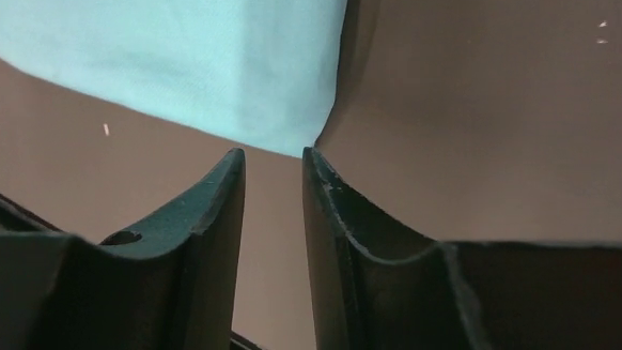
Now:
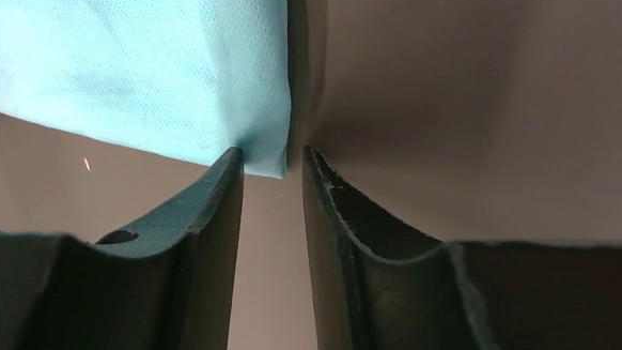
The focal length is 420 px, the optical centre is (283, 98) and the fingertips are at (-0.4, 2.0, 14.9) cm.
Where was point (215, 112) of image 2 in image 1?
[267, 101]
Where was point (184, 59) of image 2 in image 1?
[246, 54]
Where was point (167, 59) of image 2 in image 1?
[229, 52]
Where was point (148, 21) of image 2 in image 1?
[217, 18]
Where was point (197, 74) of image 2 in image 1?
[256, 68]
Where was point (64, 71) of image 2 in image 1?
[120, 48]
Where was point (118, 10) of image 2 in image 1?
[190, 4]
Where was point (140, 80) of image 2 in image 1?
[197, 66]
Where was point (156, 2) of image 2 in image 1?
[230, 4]
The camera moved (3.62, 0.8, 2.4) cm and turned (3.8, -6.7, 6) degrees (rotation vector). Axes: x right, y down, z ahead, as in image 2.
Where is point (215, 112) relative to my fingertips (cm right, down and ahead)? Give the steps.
In image 1: (267, 101)
Lens distortion: small
Without the rotation = (267, 101) rotated by (-3.8, 6.7, -6) degrees = (318, 128)
Disparity in x = 318 − 215 = 103 px
Pixels from centre = 318 − 283 = 35 px
Depth = (focal length × move right − pixels from centre × move ahead) ÷ disparity = (420 × 3.62 − 35 × 2.4) ÷ 103 = (1520.4 − 84) ÷ 103 = 1436.4 ÷ 103 = 13.9 cm
Right of the camera = (x − centre x) × depth ÷ focal length = (215 − 283) × 13.9 ÷ 420 = -2.3 cm
Down from the camera = (y − centre y) × depth ÷ focal length = (112 − 98) × 13.9 ÷ 420 = 0.5 cm
Offset = (right, down, depth) − fingertips = (-2.3, 0.5, 13.9) − (-0.4, 2.0, 14.9) = (-1.9, -1.5, -1.0) cm
Between the fingers? maybe
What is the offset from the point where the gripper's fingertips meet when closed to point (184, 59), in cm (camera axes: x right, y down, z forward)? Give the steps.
In image 1: (246, 54)
Lens distortion: small
Without the rotation = (246, 54) rotated by (-3.8, 6.7, -6) degrees = (292, 84)
Disparity in x = 292 − 184 = 108 px
Pixels from centre = 292 − 283 = 9 px
Depth = (focal length × move right − pixels from centre × move ahead) ÷ disparity = (420 × 3.62 − 9 × 2.4) ÷ 108 = (1520.4 − 21.6) ÷ 108 = 1498.8 ÷ 108 = 13.9 cm
Right of the camera = (x − centre x) × depth ÷ focal length = (184 − 283) × 13.9 ÷ 420 = -3.3 cm
Down from the camera = (y − centre y) × depth ÷ focal length = (59 − 98) × 13.9 ÷ 420 = -1.3 cm
Offset = (right, down, depth) − fingertips = (-3.3, -1.3, 13.9) − (-0.4, 2.0, 14.9) = (-2.9, -3.3, -1.0) cm
Between the fingers? no
